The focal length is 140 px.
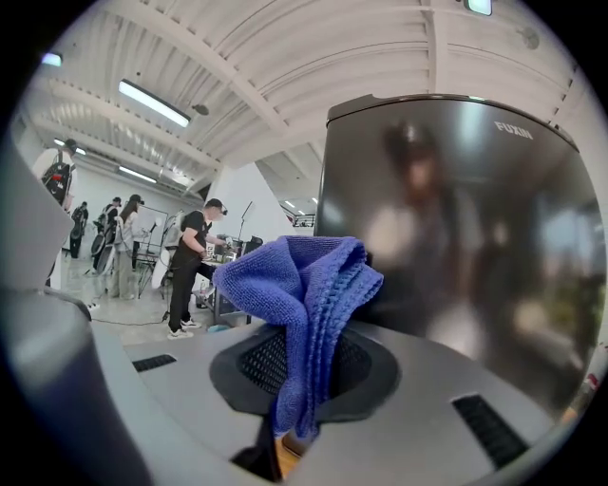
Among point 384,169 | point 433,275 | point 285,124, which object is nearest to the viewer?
point 433,275

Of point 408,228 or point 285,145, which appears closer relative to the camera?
point 408,228

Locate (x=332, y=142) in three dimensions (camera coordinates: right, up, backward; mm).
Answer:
(26, 107, -129)

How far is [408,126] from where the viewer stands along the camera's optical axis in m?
0.09

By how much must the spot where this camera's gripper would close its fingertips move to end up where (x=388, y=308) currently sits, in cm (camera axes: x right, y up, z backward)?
(5.9, 1.2, 2.5)

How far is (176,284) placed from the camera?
1.20 m

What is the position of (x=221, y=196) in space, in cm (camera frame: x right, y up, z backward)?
(-170.2, 97.1, -252.9)

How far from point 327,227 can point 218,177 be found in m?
3.38

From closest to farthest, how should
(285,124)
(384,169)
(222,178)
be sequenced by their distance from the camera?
(384,169) < (285,124) < (222,178)

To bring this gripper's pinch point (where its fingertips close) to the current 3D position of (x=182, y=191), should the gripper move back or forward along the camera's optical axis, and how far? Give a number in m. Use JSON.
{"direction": "forward", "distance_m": 3.381}

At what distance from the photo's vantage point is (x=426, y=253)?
0.245 ft

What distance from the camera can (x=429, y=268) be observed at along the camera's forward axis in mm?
72

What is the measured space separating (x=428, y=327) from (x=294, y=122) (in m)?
2.36

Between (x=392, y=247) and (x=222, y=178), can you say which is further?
(x=222, y=178)

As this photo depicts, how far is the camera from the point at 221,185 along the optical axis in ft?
8.15

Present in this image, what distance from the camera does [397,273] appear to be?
82 millimetres

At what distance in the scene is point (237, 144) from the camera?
211.6cm

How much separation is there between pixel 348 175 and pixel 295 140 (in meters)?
2.17

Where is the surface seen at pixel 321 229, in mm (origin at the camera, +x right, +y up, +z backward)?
(12, 14, -119)

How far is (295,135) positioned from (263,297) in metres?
2.18

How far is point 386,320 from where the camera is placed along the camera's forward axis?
3.16 inches

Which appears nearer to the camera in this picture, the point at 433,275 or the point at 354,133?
the point at 433,275

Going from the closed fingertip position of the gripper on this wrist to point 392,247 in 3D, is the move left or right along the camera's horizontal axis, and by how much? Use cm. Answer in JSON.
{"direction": "right", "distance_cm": 6.3}

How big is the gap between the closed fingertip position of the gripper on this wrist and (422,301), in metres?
0.09

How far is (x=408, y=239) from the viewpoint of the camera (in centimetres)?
8.2

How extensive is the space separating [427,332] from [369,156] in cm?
13.7
